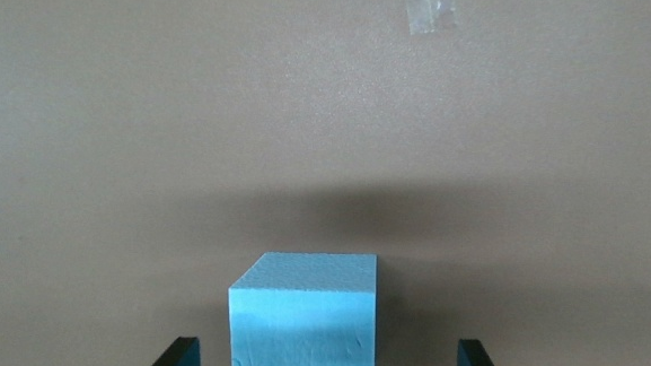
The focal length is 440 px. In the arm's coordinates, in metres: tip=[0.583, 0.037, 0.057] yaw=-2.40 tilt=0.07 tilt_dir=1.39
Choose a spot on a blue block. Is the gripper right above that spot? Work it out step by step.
Blue block: at (304, 353)
Going straight down, the gripper lands at: (333, 334)
Gap right in the picture ≈ -0.012 m
Gap up in the picture ≈ -0.008 m
Picture right, in the arm's axes = (cos(yaw), sin(yaw)) = (cos(-2.40), sin(-2.40)) = (-0.737, -0.675)
Picture up, in the arm's axes = (-sin(yaw), cos(yaw)) = (0.675, -0.737)
Move = gap right × picture right + gap up × picture up = -0.012 × (-0.737, -0.675) + (-0.008) × (0.675, -0.737) = (0.003, 0.014) m
Goal = tip + move = (0.583, 0.037) + (0.003, 0.014) = (0.586, 0.051) m
Length of the move = √(0.003² + 0.014²) = 0.014 m
Lined up (within 0.02 m)? 0.014 < 0.02, so yes
